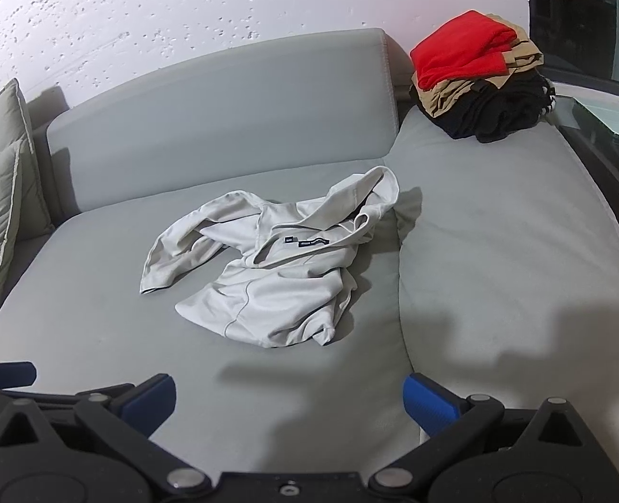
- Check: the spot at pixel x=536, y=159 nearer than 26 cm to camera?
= nope
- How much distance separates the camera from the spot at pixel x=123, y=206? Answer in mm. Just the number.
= 739
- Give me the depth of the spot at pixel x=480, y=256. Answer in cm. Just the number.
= 36.8
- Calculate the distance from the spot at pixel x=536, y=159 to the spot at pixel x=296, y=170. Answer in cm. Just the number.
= 43.9
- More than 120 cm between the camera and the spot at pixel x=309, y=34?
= nope
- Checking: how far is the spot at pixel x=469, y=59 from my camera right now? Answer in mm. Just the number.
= 494
